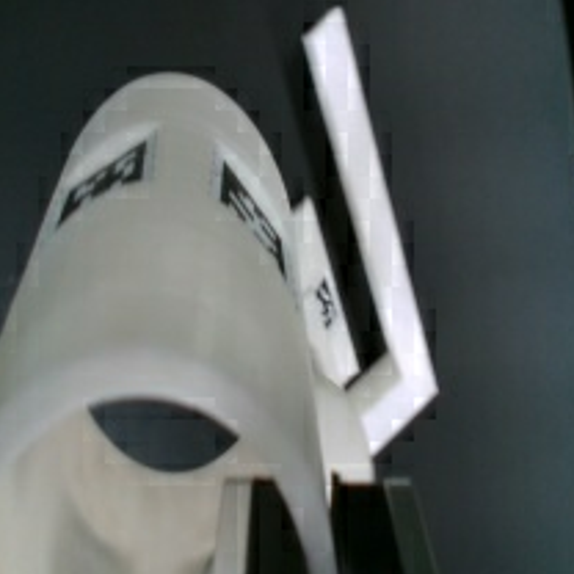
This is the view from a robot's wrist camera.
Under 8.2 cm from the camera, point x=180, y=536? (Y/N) N
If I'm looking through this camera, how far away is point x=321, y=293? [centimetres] about 31.0 cm
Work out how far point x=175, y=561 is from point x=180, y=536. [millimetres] about 4 mm
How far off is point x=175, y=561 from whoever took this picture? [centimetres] about 11.6 cm
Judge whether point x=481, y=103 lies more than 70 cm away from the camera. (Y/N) N
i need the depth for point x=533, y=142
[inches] about 12.9 in
